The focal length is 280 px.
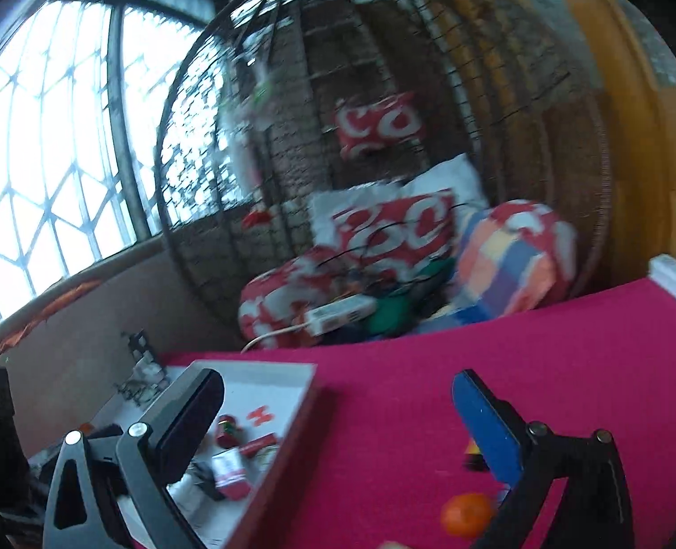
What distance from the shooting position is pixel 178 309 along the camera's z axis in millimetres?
701

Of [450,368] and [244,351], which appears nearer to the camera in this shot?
[450,368]

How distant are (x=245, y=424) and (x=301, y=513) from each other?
6.47 inches

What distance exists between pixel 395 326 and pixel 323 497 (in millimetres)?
328

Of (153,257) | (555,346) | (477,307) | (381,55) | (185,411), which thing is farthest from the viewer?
(381,55)

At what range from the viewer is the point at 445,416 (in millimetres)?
251

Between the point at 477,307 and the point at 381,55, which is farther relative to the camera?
the point at 381,55

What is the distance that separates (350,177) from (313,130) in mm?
223

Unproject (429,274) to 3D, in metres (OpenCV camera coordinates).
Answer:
(0.215, -0.002, 0.622)

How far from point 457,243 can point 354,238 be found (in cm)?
29.9

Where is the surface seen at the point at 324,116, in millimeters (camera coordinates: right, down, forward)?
(-47, -572, 874)

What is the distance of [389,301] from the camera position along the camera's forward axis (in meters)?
0.532

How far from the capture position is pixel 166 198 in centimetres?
54.1

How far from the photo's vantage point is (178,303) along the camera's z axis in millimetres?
707

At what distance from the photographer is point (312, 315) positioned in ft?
1.612

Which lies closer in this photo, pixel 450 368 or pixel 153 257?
pixel 450 368

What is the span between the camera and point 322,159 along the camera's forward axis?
37.28 inches

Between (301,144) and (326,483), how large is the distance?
969 millimetres

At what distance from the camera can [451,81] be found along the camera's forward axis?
741 millimetres

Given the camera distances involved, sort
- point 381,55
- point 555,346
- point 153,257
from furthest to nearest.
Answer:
point 381,55 → point 153,257 → point 555,346

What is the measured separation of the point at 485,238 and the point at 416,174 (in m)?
0.525

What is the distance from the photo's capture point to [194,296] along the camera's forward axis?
0.529m

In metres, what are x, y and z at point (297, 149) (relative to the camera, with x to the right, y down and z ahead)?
(-0.145, -0.448, 0.902)
